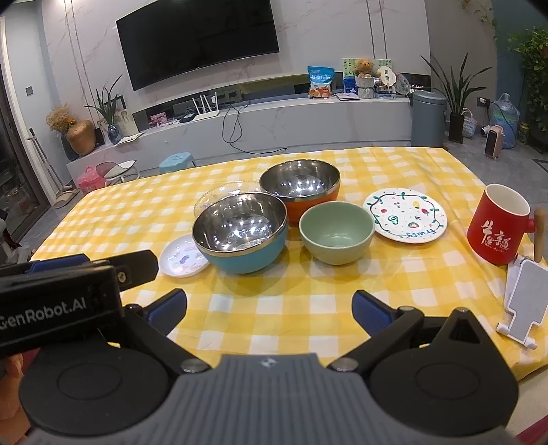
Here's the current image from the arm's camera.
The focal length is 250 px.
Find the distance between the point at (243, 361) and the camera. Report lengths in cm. ~5.7 centimeters.
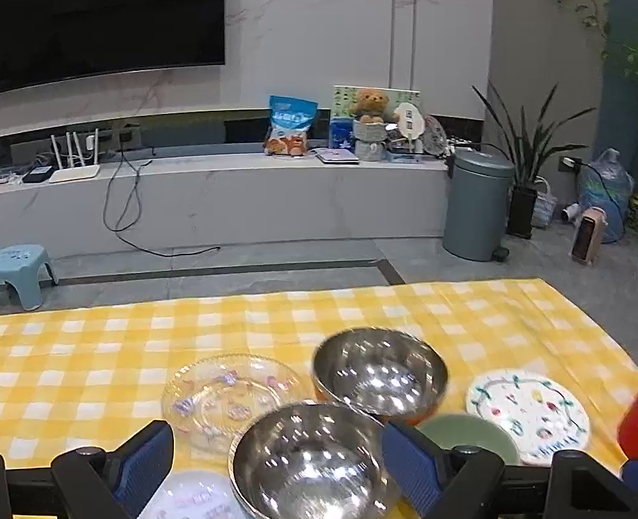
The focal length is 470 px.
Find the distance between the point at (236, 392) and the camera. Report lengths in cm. ~51.5 centimeters.
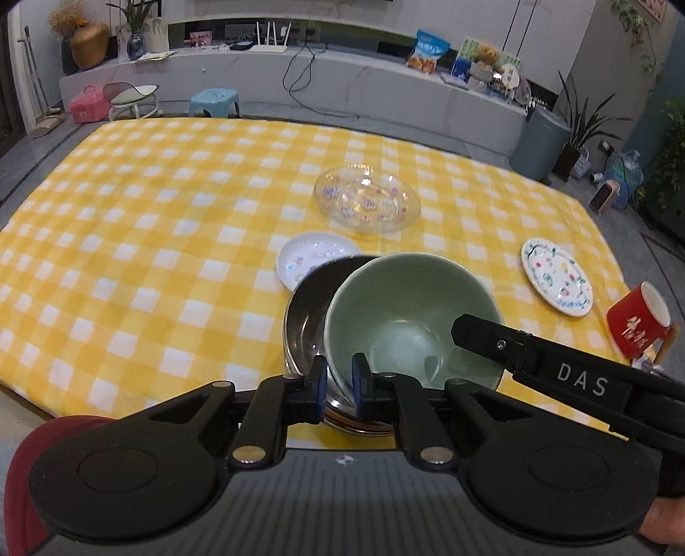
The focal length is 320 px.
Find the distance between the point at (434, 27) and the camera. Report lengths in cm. ~129.8 centimeters.
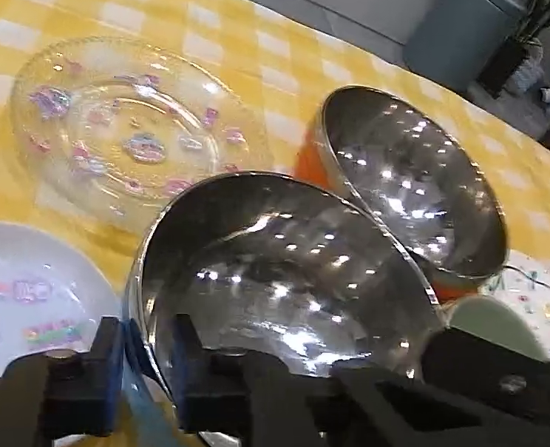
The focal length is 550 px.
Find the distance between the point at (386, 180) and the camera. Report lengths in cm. ~32.4 centimeters.
